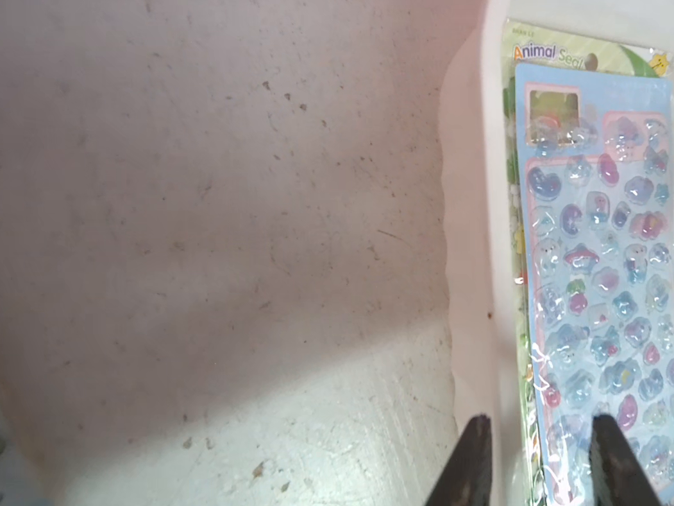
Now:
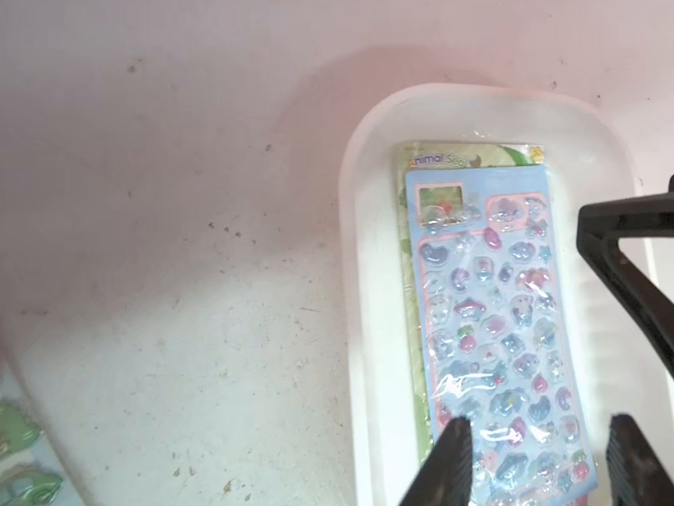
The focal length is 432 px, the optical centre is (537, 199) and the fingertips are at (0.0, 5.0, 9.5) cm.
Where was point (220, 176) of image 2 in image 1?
[286, 17]
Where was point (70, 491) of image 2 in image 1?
[17, 462]
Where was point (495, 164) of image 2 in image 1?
[613, 69]
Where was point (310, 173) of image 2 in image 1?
[405, 41]
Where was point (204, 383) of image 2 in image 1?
[237, 316]
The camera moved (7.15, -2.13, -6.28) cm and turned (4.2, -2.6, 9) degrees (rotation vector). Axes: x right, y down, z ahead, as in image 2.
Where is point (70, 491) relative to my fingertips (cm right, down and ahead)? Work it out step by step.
Same point in image 1: (17, 462)
Lens distortion: small, but non-square pixels can throw off triangulation
Estimated depth ≈ 16.3 cm
Right of the camera ≈ -17.7 cm
Down from the camera ≈ 10.4 cm
From the fingertips = (right, down, depth) - fingertips = (-17.7, 10.4, 16.3) - (0.0, 5.0, 9.5) = (-17.7, 5.4, 6.8) cm
Between the fingers? no
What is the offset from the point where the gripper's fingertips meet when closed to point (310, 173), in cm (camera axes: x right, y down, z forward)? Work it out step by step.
Same point in image 1: (405, 41)
Lens distortion: small
With the camera's turn undone = (405, 41) rotated by (-4.2, 2.6, -9) degrees = (409, 98)
Shift in x = 409 - 310 = 99 px
Pixels from centre = 409 - 537 = -128 px
Depth = (focal length · move right - pixels from centre · move ahead) / shift = (432 · 7.15 - (-128) · (-6.28)) / 99 = (3088.8 - 803.84) / 99 = 2284.96 / 99 = 23.1 cm
Right of the camera = (x - centre x) · depth / focal length = (310 - 537) · 23.1 / 432 = -12.1 cm
Down from the camera = (y - centre y) · depth / focal length = (173 - 199) · 23.1 / 432 = -1.4 cm
From the fingertips = (right, down, depth) - fingertips = (-12.1, -1.4, 23.1) - (0.0, 5.0, 9.5) = (-12.1, -6.4, 13.6) cm
Between the fingers? no
